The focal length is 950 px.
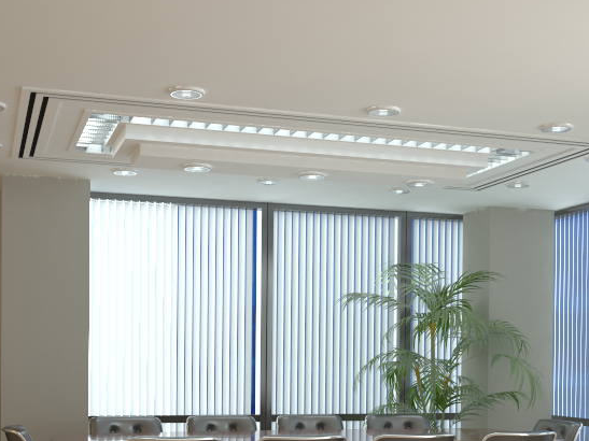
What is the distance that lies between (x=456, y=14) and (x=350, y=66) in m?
0.93

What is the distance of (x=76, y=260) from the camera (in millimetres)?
8896

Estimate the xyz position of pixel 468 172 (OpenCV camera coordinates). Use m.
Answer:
(1.45, -0.39, 8.09)

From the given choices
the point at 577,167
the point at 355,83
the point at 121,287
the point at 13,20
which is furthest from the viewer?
the point at 121,287

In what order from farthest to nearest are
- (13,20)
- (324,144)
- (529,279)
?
(529,279) > (324,144) > (13,20)

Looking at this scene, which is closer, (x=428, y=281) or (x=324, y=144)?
(x=324, y=144)

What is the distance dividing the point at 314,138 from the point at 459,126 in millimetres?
1094

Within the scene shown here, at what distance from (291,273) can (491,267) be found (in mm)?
2155

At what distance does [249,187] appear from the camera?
370 inches

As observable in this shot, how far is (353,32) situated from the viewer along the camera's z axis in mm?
5076

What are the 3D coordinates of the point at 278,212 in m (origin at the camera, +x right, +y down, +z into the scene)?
(-0.18, -0.08, 10.44)

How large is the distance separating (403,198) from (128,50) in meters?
5.06

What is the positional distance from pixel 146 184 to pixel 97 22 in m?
4.40

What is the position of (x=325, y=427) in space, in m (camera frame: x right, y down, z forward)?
(0.29, 1.92, 8.68)

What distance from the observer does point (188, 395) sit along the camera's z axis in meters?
9.81

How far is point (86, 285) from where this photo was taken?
8.89 m

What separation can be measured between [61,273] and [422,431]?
11.9ft

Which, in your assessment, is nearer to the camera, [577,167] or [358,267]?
[577,167]

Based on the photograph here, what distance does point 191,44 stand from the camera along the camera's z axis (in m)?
5.27

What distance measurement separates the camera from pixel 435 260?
35.8 feet

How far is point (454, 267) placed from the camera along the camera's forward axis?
11.0m

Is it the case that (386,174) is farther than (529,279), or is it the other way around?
(529,279)

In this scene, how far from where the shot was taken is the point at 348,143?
751 centimetres
